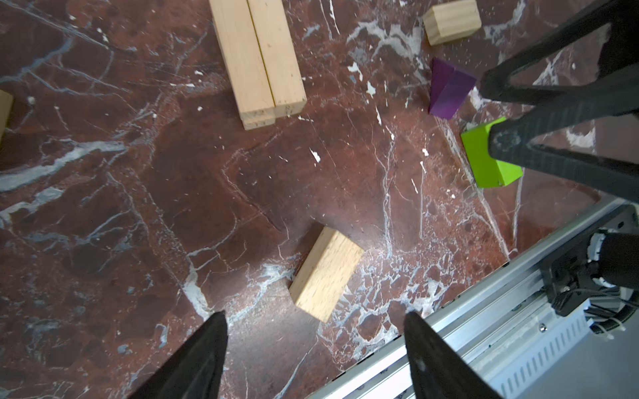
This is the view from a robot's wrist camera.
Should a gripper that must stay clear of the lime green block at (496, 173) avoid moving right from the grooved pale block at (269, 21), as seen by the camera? Yes
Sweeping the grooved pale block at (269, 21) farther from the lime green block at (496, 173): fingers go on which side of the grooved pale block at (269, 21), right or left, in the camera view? Right
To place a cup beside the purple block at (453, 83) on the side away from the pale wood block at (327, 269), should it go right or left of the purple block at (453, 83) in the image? Right
